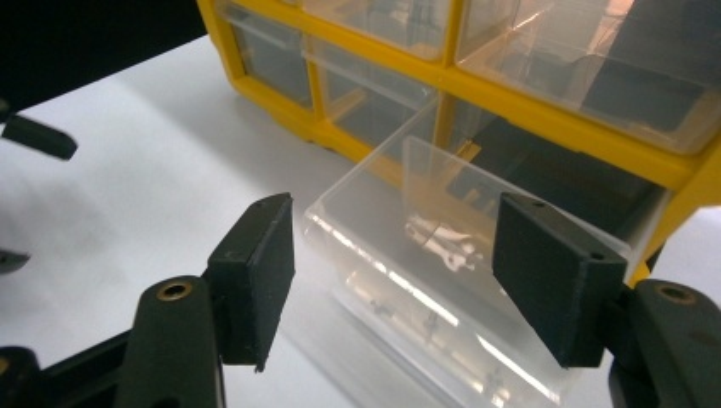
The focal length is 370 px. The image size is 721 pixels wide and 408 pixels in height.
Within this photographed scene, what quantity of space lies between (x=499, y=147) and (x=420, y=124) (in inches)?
4.44

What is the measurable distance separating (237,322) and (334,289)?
0.183 meters

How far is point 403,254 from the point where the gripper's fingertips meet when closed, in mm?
157

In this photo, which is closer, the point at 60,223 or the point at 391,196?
the point at 391,196

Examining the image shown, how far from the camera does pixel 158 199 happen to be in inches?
12.22

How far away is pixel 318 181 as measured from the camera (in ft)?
1.041

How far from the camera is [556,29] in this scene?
6.29 inches

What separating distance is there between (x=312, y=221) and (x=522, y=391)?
0.104 m

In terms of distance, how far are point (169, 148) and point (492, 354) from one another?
0.337m

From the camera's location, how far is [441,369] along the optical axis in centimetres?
21.4

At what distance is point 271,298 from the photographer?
0.079 m

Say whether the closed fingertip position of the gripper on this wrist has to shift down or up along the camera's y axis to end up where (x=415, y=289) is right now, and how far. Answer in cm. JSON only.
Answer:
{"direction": "down", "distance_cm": 2.6}

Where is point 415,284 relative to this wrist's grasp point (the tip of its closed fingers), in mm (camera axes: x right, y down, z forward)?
(12, 24, 28)

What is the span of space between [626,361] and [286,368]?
19.2 cm

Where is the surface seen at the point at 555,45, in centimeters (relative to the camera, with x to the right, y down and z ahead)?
(8.7, -7.0, 16.3)

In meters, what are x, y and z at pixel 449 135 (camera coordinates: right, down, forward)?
(0.059, -0.045, 0.244)

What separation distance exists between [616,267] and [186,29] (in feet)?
2.140

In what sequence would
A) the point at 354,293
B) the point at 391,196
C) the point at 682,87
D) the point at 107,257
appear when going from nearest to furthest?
the point at 682,87, the point at 391,196, the point at 354,293, the point at 107,257

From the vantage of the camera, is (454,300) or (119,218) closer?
(454,300)

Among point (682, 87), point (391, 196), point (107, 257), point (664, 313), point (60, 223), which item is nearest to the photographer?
point (664, 313)

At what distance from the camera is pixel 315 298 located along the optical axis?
24.7 cm

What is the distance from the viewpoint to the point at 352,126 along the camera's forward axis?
308mm

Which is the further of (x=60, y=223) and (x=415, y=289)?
(x=60, y=223)

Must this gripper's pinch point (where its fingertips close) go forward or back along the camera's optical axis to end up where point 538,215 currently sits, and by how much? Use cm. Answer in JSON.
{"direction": "back", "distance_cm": 2.6}

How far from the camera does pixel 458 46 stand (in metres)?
0.191

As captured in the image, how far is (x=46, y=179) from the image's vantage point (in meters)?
0.330

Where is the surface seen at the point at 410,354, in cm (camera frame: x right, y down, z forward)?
(3.1, 9.1, 22.1)
